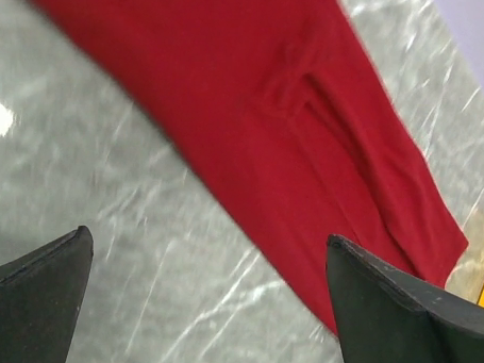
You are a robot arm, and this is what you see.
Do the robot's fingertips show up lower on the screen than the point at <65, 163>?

Yes.

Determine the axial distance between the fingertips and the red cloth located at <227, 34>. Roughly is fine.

25 cm or so.

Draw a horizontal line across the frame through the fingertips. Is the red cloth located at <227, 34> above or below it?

In the frame, the red cloth located at <227, 34> is above the fingertips.

